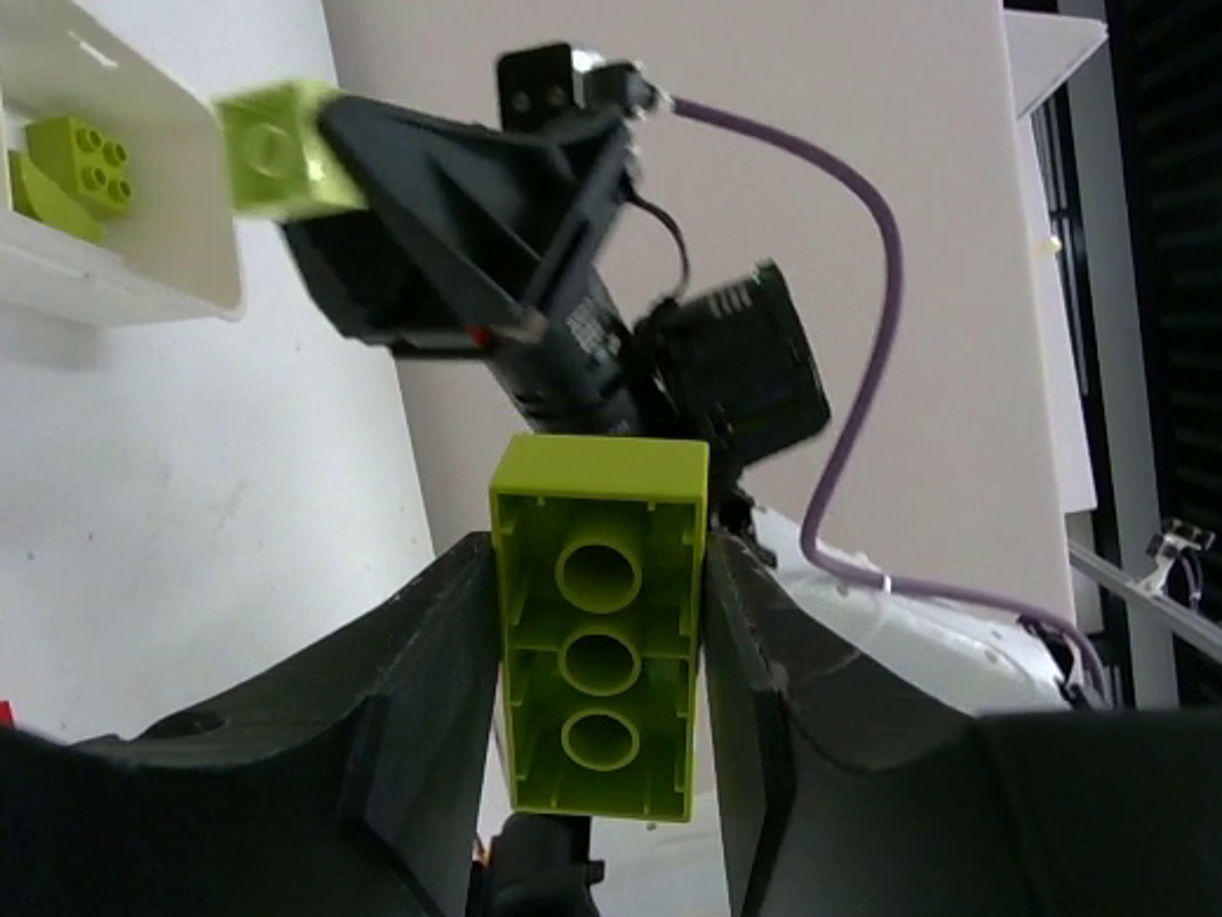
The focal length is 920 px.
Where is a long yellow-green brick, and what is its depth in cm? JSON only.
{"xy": [600, 624], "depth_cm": 14.0}
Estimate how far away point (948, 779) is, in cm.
4.2
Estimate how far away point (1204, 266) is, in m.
3.20
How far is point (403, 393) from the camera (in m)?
0.80
